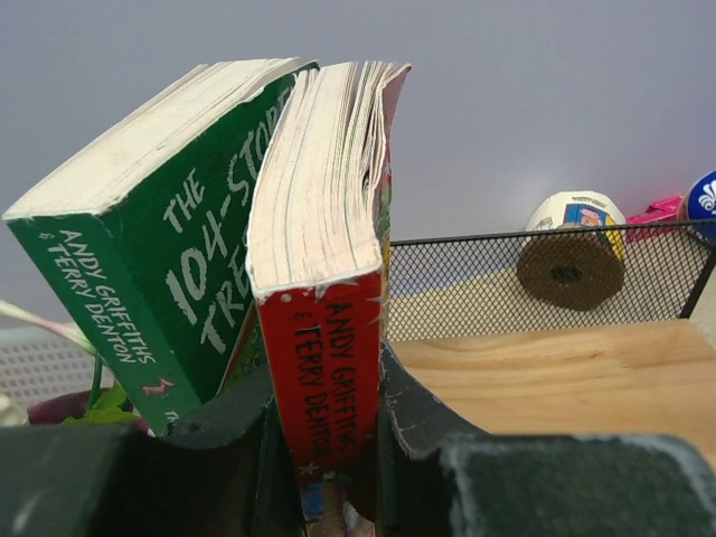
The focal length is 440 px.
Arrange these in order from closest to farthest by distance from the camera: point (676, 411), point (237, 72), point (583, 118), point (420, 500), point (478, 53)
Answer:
point (420, 500)
point (237, 72)
point (676, 411)
point (478, 53)
point (583, 118)

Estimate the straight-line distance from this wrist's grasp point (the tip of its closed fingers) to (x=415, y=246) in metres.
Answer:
0.145

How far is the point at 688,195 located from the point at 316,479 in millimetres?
730

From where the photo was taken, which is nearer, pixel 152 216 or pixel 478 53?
pixel 152 216

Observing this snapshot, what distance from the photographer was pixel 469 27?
44.2 cm

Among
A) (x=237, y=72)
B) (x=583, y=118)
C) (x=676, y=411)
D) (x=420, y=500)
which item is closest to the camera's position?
(x=420, y=500)

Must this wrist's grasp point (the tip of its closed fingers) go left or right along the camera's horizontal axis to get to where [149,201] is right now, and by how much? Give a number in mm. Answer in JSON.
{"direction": "left", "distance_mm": 41}

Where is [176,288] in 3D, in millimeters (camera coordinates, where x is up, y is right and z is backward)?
(-4, -47, -108)

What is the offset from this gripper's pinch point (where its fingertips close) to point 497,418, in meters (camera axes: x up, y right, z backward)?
(-0.063, 0.086, -0.109)

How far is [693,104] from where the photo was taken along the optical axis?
58.7 cm

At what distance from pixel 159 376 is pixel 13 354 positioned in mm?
461

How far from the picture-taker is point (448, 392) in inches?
10.82

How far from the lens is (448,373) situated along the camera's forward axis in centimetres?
28.7

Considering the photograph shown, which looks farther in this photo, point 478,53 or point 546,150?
point 546,150

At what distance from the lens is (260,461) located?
0.070 metres

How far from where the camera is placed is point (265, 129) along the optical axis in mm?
147

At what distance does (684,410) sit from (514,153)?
37.2 cm

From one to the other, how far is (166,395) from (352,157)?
0.277ft

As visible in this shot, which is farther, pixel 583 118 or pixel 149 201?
pixel 583 118

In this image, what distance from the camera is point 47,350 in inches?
17.71

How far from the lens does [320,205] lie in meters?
0.078

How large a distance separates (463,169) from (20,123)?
1.473ft

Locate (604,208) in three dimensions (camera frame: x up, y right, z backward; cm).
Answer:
(8.0, 30.3, -54.7)

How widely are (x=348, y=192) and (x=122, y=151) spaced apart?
0.066m

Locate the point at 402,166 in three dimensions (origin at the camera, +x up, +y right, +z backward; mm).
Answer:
(123, 43, -506)

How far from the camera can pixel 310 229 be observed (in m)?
0.072

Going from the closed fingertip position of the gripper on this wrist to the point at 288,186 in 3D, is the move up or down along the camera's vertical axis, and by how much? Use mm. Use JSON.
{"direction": "up", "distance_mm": 41}
